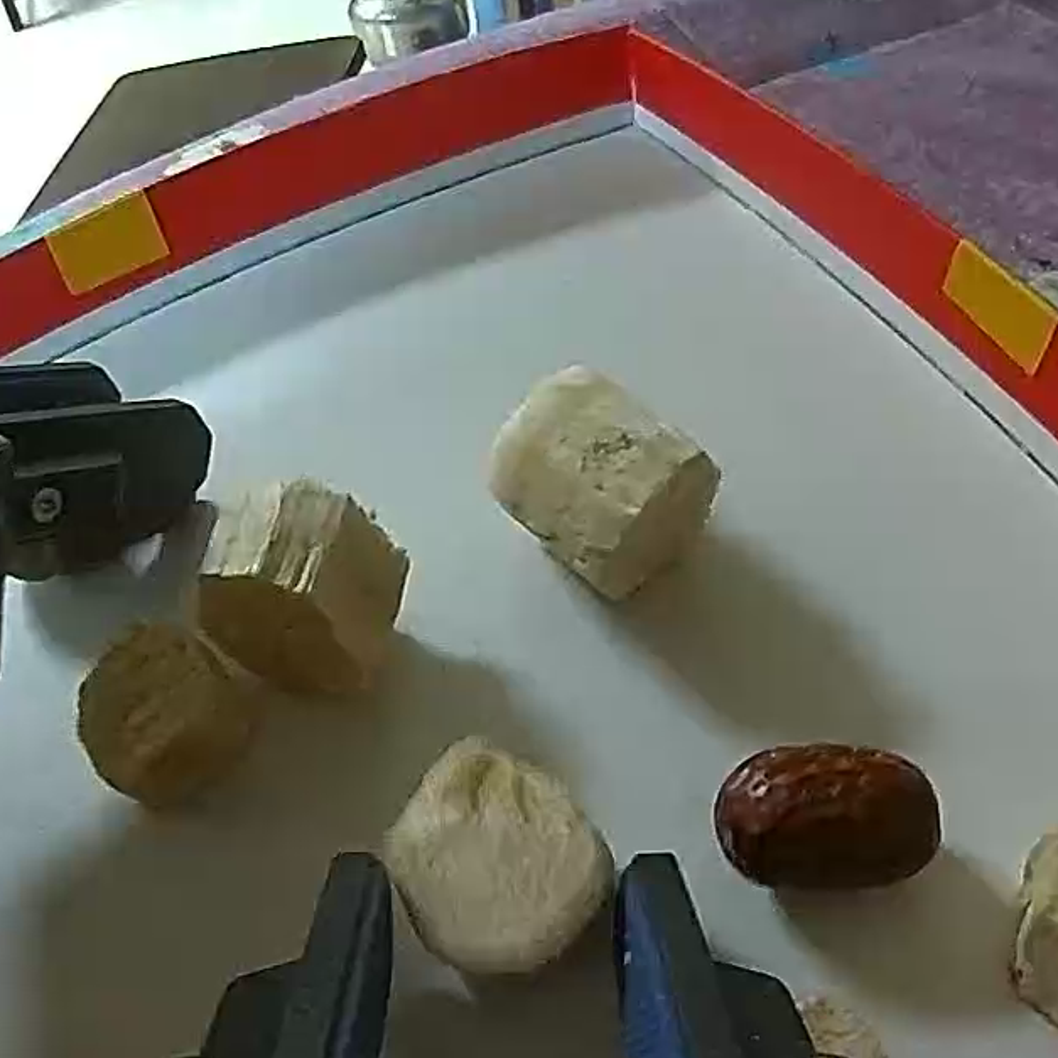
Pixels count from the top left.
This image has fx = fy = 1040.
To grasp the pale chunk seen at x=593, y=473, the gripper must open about 31 millimetres.
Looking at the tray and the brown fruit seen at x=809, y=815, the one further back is the tray.
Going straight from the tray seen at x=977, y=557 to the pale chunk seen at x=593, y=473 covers 66 millimetres.
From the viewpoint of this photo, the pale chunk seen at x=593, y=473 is 139 millimetres away.
